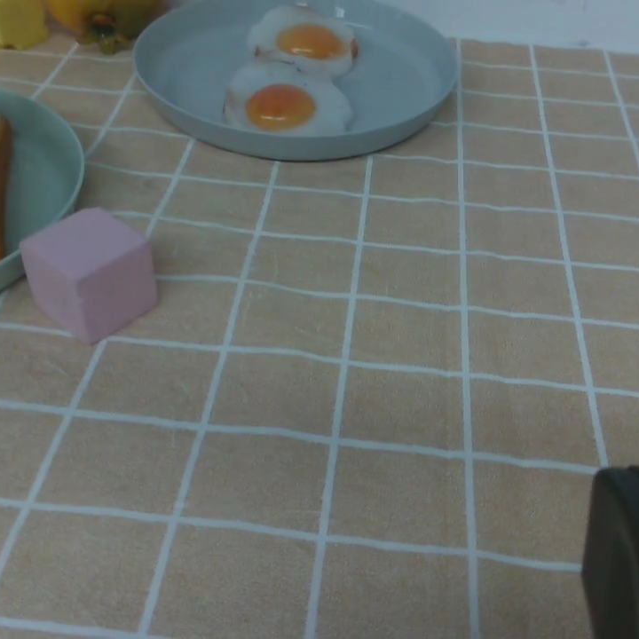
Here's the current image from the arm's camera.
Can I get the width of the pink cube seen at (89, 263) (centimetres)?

~5 cm

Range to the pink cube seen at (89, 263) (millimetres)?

~300 mm

